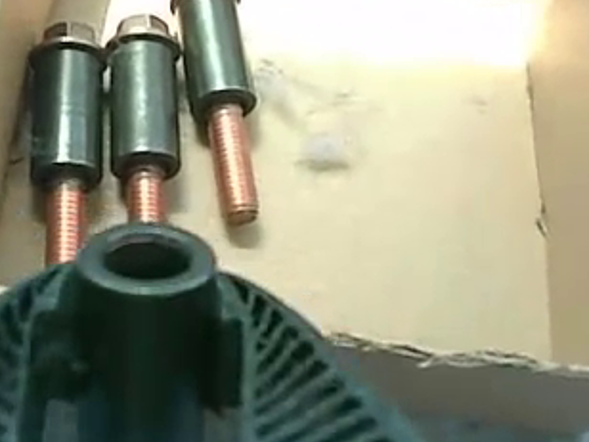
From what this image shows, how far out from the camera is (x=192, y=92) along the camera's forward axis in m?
0.22

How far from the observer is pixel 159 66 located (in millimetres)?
219

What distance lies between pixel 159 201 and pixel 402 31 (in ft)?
0.32

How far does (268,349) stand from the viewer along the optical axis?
11.0 centimetres

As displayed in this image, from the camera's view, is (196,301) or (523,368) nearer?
(196,301)

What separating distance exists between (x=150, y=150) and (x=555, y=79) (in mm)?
114

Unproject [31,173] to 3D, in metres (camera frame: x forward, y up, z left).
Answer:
(0.205, 0.011, 0.064)

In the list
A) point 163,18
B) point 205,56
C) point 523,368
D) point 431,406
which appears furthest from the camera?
point 163,18

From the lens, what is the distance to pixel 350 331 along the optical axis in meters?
0.22

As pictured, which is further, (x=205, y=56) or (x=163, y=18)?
(x=163, y=18)

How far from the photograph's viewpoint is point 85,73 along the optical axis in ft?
0.70

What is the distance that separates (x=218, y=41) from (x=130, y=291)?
128 millimetres

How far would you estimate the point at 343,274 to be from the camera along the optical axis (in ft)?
0.73

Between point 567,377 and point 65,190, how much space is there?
115 millimetres

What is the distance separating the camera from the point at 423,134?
0.25 m

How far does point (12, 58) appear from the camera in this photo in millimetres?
199

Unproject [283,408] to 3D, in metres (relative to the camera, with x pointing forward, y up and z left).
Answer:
(0.100, -0.021, 0.001)
